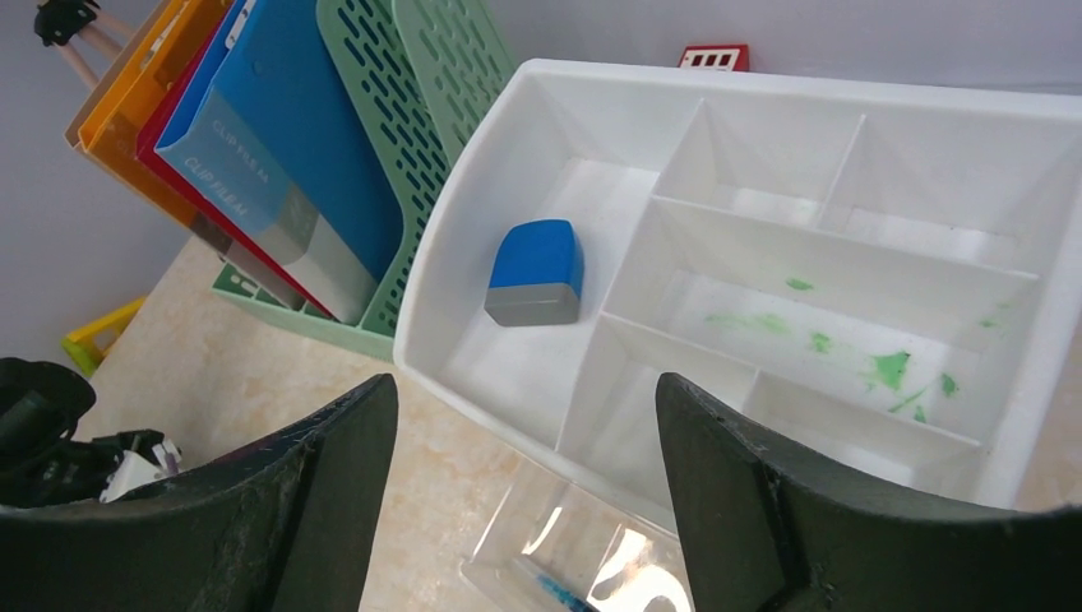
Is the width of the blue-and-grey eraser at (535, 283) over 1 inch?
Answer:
yes
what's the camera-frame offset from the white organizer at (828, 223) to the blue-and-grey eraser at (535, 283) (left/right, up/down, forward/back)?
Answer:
left: 4.3 inches, then down: 0.8 inches, then forward: 2.4 inches
